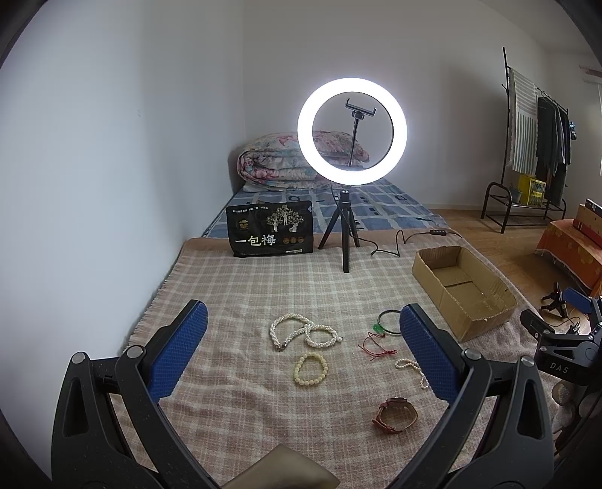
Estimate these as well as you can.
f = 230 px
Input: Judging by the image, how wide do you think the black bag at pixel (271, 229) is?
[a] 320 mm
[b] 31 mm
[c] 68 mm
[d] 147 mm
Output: [d]
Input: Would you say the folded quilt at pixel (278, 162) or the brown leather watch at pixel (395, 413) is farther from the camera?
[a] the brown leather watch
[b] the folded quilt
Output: [b]
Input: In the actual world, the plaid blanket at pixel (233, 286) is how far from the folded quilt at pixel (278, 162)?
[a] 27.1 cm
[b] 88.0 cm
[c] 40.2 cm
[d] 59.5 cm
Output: [b]
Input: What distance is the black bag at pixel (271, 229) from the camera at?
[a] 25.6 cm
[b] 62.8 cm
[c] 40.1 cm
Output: [b]
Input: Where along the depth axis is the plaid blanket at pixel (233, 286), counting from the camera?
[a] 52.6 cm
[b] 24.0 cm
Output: [a]
